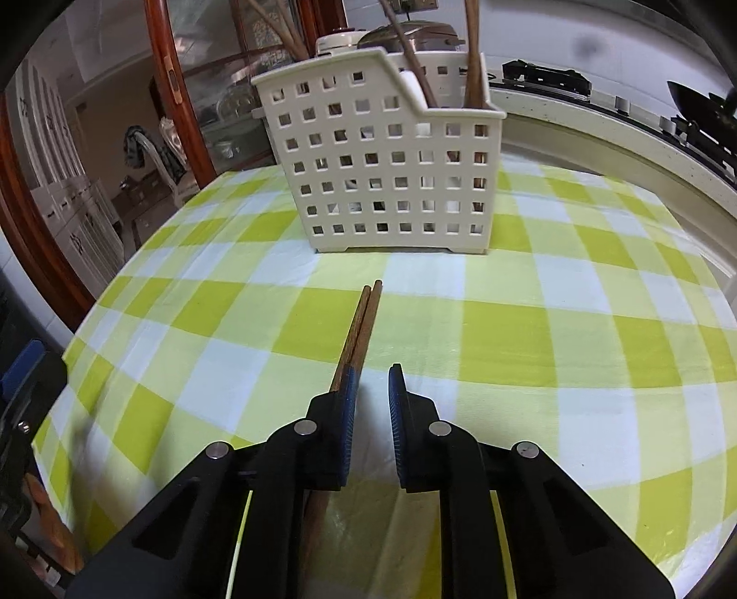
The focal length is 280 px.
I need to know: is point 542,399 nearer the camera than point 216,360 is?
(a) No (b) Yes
(b) Yes

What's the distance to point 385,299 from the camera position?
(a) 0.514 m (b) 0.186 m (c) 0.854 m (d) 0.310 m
(b) 0.186 m

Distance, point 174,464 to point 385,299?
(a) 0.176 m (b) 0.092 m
(a) 0.176 m

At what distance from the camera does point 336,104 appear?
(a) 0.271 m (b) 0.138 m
(b) 0.138 m

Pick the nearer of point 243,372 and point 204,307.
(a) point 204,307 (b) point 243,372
(b) point 243,372

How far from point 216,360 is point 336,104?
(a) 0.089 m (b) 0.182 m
(b) 0.182 m

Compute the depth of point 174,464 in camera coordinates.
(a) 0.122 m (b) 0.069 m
(a) 0.122 m

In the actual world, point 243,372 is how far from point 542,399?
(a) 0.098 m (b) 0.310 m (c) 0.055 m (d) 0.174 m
(d) 0.174 m

